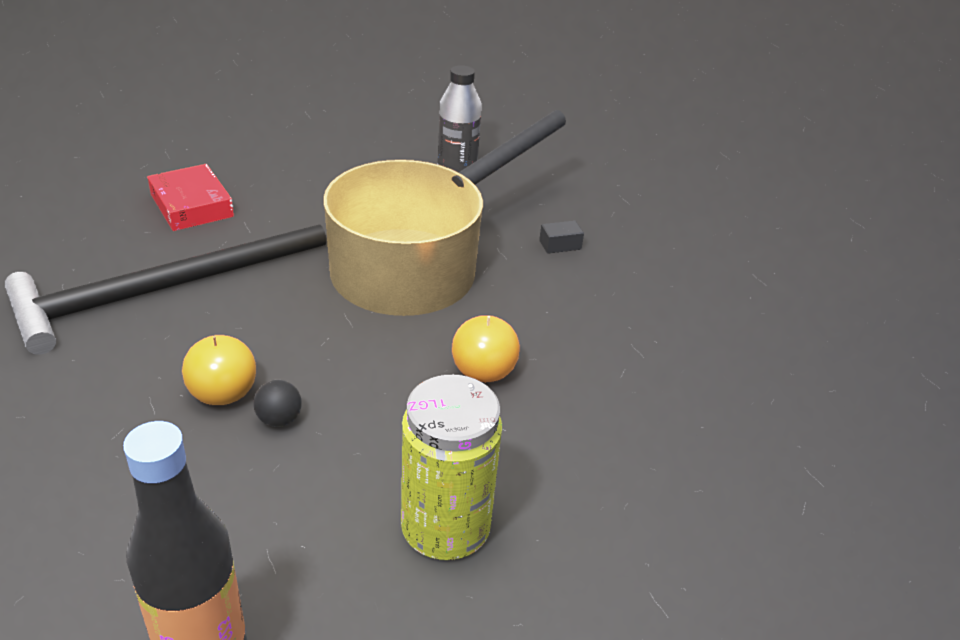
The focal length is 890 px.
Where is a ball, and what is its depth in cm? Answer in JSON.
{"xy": [277, 403], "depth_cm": 78.3}
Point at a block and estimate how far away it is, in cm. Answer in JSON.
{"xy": [561, 236], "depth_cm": 104.5}
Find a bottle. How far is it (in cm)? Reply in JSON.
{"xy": [459, 121], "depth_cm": 111.7}
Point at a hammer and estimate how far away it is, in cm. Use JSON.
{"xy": [141, 282], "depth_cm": 93.0}
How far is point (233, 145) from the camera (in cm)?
121.1
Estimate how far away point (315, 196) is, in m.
1.123
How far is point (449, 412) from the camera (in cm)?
64.0
